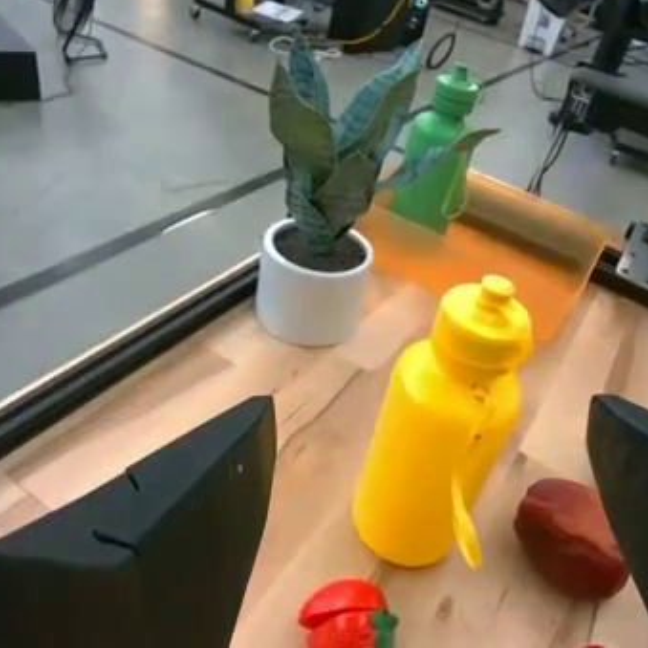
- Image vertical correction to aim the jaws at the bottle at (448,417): Down
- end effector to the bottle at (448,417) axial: 6.9 in
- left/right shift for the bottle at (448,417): 0.9 in right
